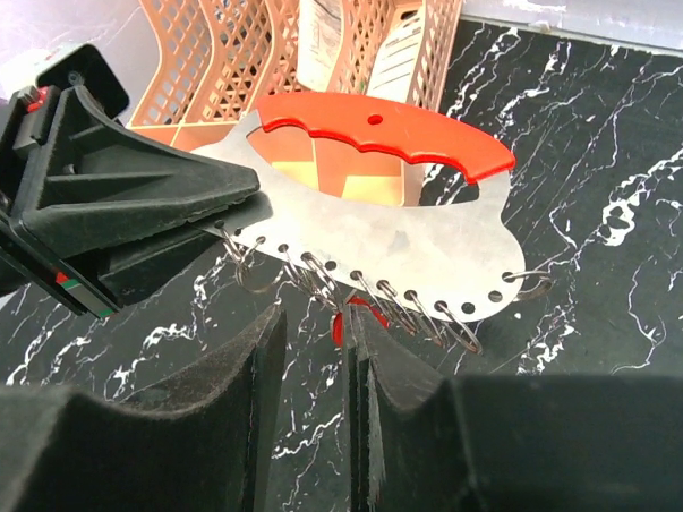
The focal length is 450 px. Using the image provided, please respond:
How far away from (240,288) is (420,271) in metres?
0.328

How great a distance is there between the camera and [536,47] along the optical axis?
466 mm

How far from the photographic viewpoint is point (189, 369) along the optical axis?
8.8cm

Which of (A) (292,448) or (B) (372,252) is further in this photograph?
(A) (292,448)

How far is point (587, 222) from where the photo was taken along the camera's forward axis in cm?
36.4

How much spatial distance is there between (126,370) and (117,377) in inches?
0.50

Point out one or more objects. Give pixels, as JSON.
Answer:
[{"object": "keyring", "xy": [315, 281]}]

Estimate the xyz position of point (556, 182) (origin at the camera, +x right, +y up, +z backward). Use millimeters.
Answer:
(188, 64, -390)

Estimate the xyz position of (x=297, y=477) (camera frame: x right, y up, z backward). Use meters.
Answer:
(-0.035, -0.176, -0.350)

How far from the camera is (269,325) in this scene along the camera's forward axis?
0.391 feet

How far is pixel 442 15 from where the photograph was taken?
0.462 m

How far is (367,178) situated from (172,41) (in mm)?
309

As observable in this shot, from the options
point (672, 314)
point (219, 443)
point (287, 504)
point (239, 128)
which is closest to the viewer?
point (219, 443)

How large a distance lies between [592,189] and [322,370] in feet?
0.907

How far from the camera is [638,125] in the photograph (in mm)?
388

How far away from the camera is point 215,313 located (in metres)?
0.451

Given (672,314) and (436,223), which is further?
(672,314)

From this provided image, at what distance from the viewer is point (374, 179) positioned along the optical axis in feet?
1.492
